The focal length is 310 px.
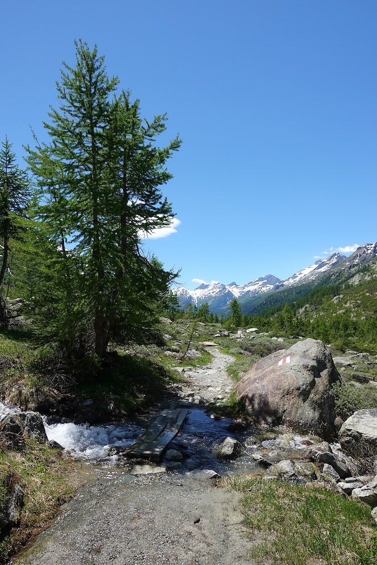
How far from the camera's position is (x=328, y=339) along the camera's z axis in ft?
219

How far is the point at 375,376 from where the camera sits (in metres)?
25.5

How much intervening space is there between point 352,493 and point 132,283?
10697 mm

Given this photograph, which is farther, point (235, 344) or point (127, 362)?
point (235, 344)

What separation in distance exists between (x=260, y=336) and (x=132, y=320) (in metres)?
44.5

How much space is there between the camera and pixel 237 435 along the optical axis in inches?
498

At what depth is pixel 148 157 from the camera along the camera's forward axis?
15672mm

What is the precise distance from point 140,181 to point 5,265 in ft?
45.5

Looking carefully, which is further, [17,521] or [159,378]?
[159,378]

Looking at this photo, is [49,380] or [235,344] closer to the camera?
[49,380]

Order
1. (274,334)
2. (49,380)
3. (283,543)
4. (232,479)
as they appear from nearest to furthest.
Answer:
(283,543), (232,479), (49,380), (274,334)

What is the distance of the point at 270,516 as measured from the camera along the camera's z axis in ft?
21.6

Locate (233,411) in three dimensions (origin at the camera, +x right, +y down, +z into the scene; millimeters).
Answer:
(2158, 6220, 15055)

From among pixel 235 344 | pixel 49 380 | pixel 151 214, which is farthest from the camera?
pixel 235 344

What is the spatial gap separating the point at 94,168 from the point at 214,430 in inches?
485

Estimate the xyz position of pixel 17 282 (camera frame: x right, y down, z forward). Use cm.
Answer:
(-734, -1, 1338)

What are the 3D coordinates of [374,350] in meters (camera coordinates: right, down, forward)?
(34.77, 12.64, 58.31)

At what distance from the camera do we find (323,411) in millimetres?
12750

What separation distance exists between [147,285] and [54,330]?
14.6 ft

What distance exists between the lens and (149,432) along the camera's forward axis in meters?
11.7

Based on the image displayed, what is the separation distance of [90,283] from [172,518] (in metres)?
8.97

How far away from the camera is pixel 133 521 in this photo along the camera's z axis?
21.3 feet

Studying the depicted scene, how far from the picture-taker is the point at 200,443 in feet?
38.0
